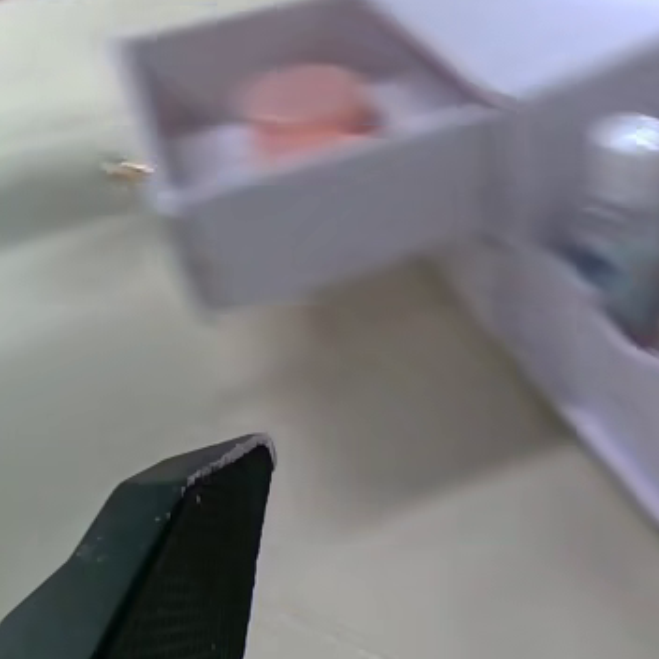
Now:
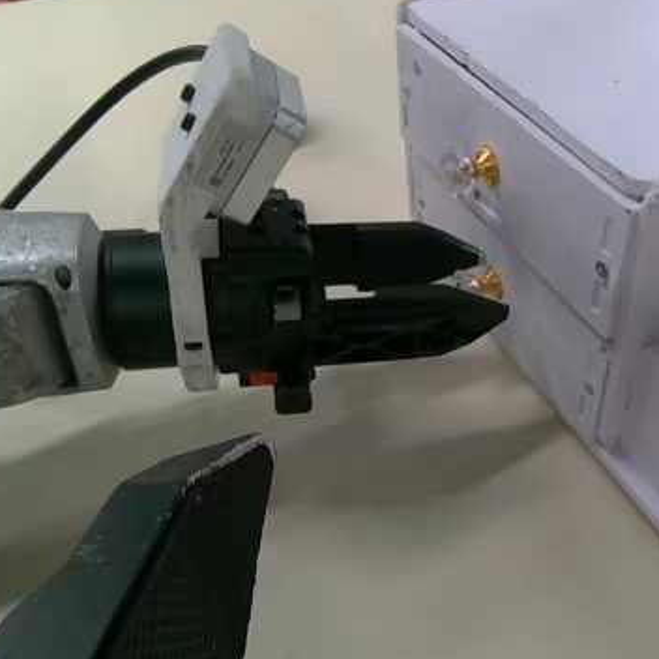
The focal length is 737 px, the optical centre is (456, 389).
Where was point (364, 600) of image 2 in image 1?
[302, 469]
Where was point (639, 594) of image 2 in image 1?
[537, 460]
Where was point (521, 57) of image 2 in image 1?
[426, 3]
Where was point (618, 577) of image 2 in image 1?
[521, 448]
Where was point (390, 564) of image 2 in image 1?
[326, 442]
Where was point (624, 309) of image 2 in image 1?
[507, 209]
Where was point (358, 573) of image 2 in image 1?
[299, 450]
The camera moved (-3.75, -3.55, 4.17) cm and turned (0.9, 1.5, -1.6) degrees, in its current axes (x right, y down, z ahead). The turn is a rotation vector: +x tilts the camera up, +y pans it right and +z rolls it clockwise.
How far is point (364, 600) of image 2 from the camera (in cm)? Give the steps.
In image 1: (302, 469)
Lens distortion: small
With the camera's turn undone = (302, 469) rotated by (-0.9, -1.5, 1.6) degrees = (279, 477)
Parallax in y = 477 - 600 = -123 px
Pixels from centre = 477 - 389 = 88 px
Depth = (focal length * move down - pixels from centre * move ahead) / parallax = (737 * (-3.55) - 88 * 4.17) / (-123) = (-2616.35 - 366.96) / (-123) = -2983.31 / (-123) = 24.3 cm
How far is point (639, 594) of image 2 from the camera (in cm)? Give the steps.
In image 1: (537, 460)
Lens distortion: small
With the camera's turn undone = (537, 460) rotated by (-0.9, -1.5, 1.6) degrees = (515, 473)
Parallax in x = 515 - 639 = -124 px
Pixels from centre = 515 - 456 = 59 px
Depth = (focal length * move right - pixels from centre * move ahead) / parallax = (737 * (-3.75) - 59 * 4.17) / (-124) = (-2763.75 - 246.03) / (-124) = -3009.78 / (-124) = 24.3 cm
